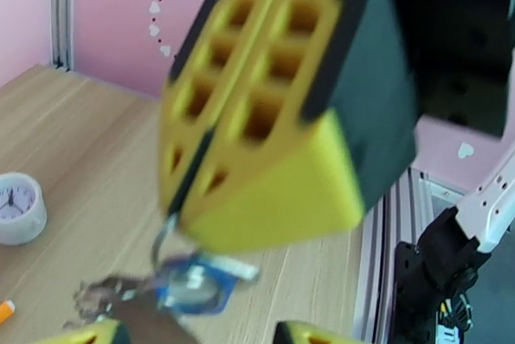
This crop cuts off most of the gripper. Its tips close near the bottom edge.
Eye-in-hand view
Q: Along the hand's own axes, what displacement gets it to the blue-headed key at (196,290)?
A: 3 mm left, 15 mm up and 3 mm forward
